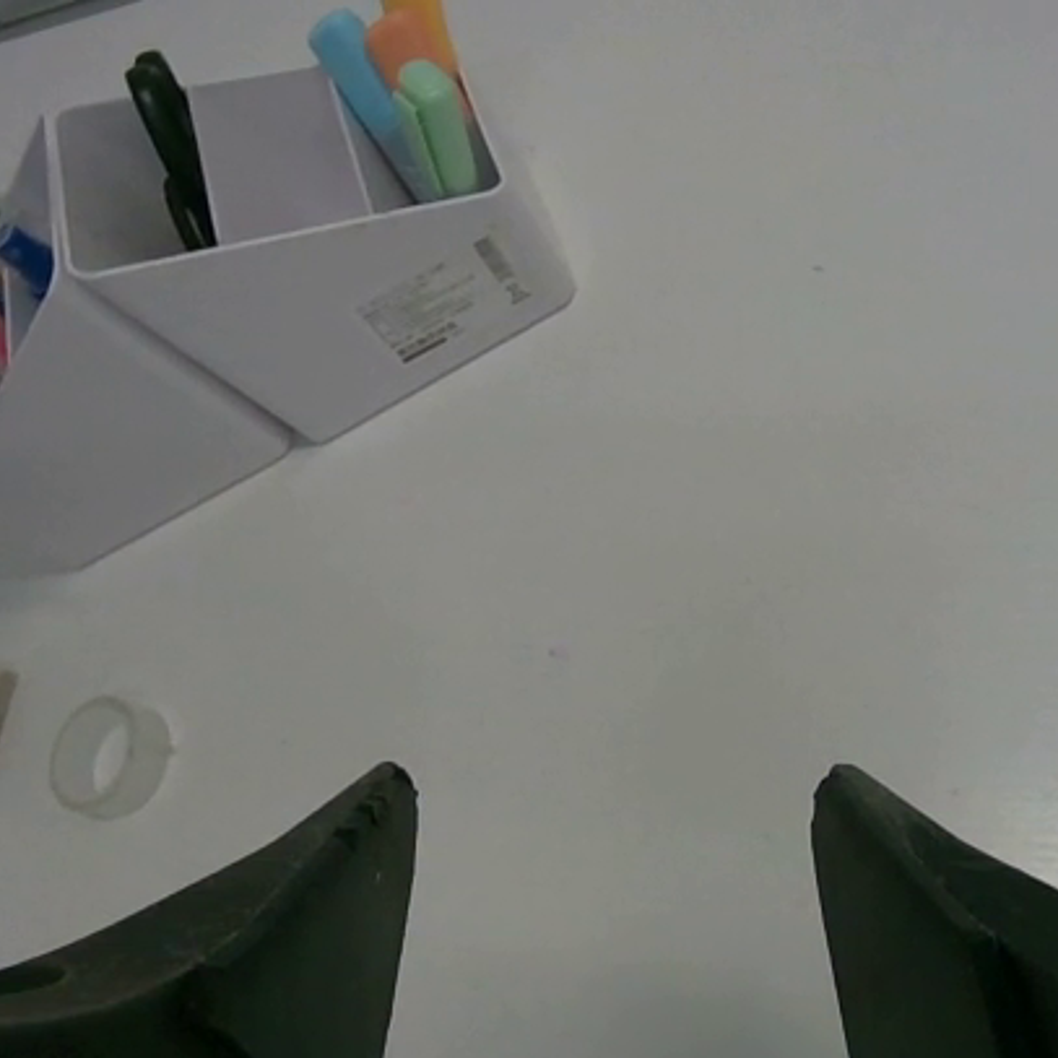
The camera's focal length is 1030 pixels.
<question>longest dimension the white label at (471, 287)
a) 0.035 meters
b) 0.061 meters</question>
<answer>b</answer>
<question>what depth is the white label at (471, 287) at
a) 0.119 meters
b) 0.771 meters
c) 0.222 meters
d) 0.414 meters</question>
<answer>d</answer>
